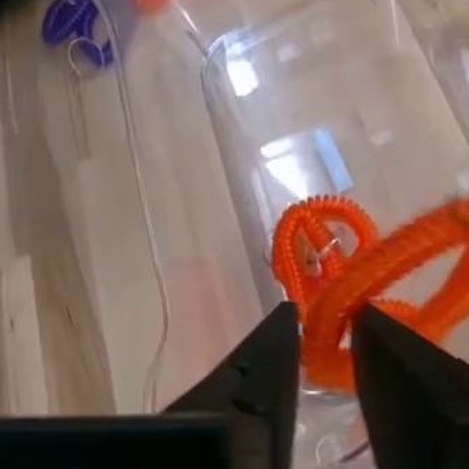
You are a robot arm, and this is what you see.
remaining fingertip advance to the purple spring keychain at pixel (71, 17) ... 264 mm
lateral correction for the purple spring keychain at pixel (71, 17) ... left
